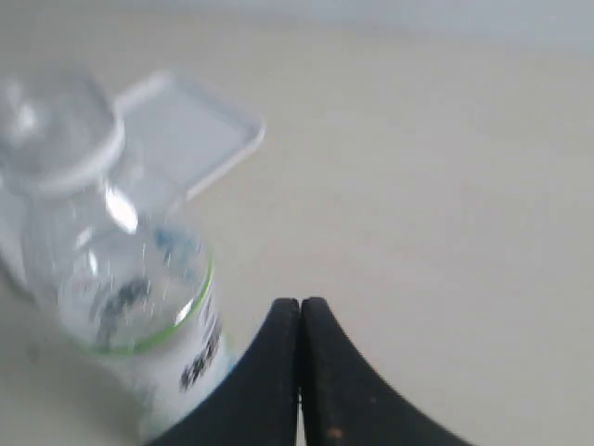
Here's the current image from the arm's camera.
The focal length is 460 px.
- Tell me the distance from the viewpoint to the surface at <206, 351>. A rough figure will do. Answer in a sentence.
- The camera sees the surface at <206, 351> at a depth of 21 cm.
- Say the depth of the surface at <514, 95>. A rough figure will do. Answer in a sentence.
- By my estimate, the surface at <514, 95> is 50 cm from the camera.
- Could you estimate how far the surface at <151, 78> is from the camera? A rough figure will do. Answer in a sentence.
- The distance between the camera and the surface at <151, 78> comes out to 59 cm.
